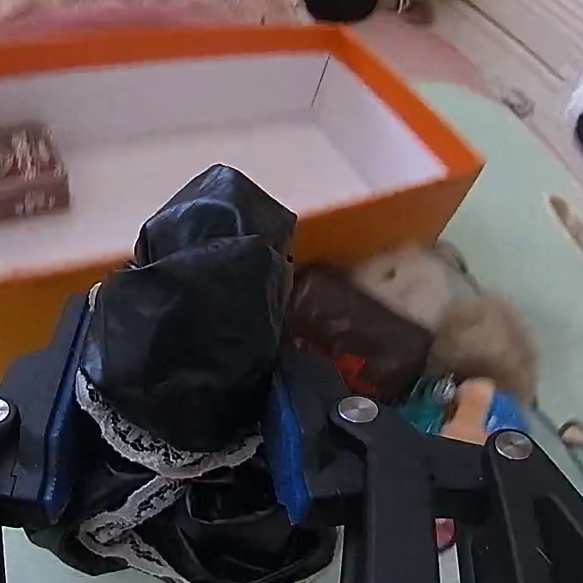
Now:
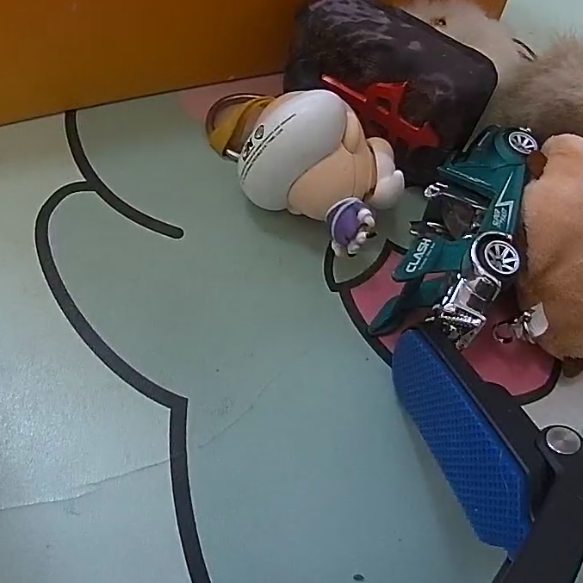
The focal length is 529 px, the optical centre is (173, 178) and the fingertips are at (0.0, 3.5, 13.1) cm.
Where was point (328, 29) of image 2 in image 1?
[310, 316]
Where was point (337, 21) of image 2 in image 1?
[317, 311]
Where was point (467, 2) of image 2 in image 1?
[413, 245]
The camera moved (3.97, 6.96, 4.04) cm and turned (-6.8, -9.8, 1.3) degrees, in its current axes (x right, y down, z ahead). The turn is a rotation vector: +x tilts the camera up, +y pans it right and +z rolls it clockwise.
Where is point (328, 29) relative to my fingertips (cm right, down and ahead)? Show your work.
Same point in image 1: (310, 316)
Lens distortion: too large to triangulate
Depth by eye ≈ 13.7 cm
Right of the camera ≈ 4.3 cm
Down from the camera ≈ -4.1 cm
Offset = (right, down, depth) − fingertips = (4.3, -4.1, 13.7) − (0.0, 3.5, 13.1) = (4.3, -7.6, 0.6) cm
Between the fingers? no
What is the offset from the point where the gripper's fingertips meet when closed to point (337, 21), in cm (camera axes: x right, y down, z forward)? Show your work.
Same point in image 1: (317, 311)
Lens distortion: too large to triangulate
Depth by eye ≈ 13.6 cm
Right of the camera ≈ 4.5 cm
Down from the camera ≈ -4.3 cm
Offset = (right, down, depth) − fingertips = (4.5, -4.3, 13.6) − (0.0, 3.5, 13.1) = (4.5, -7.8, 0.5) cm
Between the fingers? no
